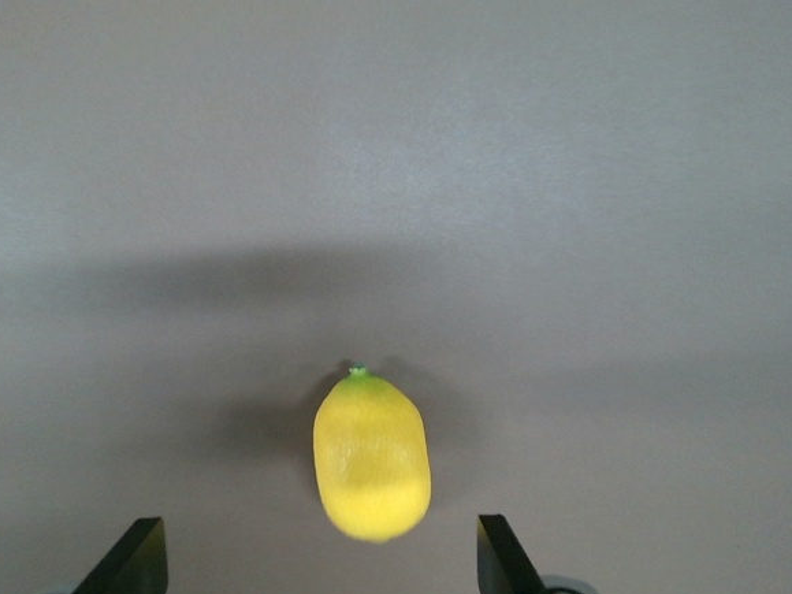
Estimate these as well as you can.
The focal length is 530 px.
Does this frame include the yellow lemon? (yes/no)
yes
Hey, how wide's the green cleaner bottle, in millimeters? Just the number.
not in frame
